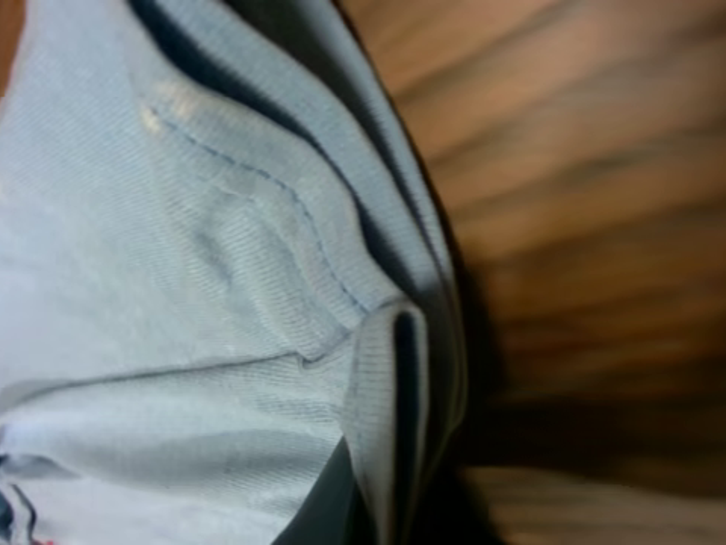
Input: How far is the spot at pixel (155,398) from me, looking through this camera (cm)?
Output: roughly 13.5 cm
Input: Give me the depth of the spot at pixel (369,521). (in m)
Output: roughly 0.062 m
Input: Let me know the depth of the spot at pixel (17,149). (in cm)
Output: roughly 12.4 cm
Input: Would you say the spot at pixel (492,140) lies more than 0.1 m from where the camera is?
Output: no
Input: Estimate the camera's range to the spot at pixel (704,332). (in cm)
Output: roughly 5.7 cm
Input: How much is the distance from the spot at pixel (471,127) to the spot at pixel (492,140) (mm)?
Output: roughly 3 mm
